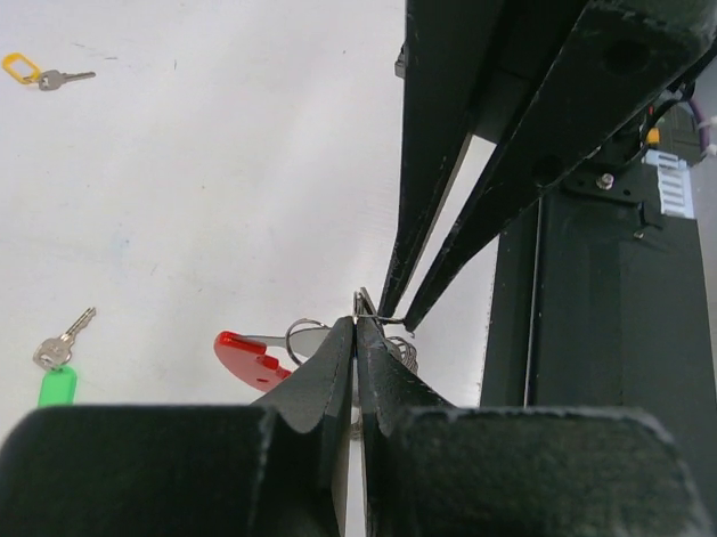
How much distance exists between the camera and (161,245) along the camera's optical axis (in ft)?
1.202

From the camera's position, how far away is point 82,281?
0.351 meters

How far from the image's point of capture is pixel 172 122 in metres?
0.425

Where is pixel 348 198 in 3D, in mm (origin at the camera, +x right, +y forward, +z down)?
(-9, 390, -60)

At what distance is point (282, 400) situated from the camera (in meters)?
0.081

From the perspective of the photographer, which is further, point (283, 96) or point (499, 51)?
point (283, 96)

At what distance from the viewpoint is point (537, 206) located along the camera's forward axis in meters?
0.397

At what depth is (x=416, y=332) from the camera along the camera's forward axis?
339mm

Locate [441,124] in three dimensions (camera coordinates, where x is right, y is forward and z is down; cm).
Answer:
(2.2, 11.6, -3.7)

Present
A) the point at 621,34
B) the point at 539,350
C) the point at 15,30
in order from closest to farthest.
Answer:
1. the point at 621,34
2. the point at 539,350
3. the point at 15,30

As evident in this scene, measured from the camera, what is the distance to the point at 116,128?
1.381 feet

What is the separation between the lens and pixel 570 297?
0.352 metres

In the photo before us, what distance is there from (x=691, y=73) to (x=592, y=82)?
31.9 centimetres

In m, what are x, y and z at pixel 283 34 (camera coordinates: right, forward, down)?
(-0.081, 0.484, -0.252)

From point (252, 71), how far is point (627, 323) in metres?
0.416

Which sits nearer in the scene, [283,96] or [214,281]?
[214,281]

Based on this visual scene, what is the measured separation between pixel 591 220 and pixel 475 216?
1.002ft

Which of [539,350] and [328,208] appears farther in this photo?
[328,208]

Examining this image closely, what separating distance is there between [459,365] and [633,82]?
264 mm

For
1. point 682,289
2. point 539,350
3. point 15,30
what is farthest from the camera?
point 15,30

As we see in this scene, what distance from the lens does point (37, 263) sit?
356 mm

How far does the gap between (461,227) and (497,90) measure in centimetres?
4.0
